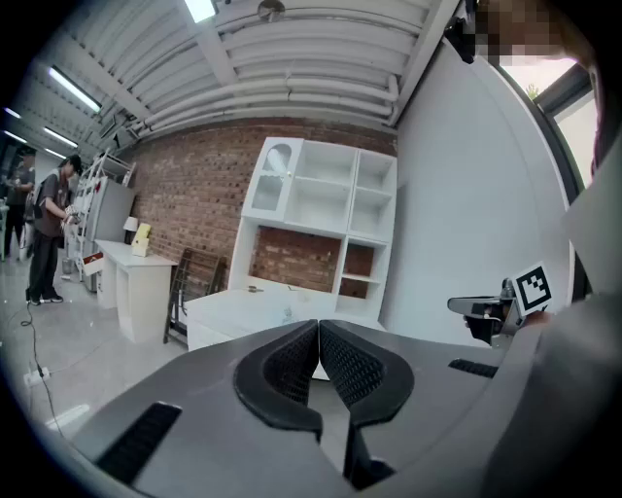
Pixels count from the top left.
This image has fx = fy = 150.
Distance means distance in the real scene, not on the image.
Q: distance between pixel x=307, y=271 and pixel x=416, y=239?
33.4 inches

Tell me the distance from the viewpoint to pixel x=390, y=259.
46.4 inches

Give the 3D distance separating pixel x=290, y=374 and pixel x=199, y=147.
90.2 inches

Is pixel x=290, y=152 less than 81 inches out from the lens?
yep

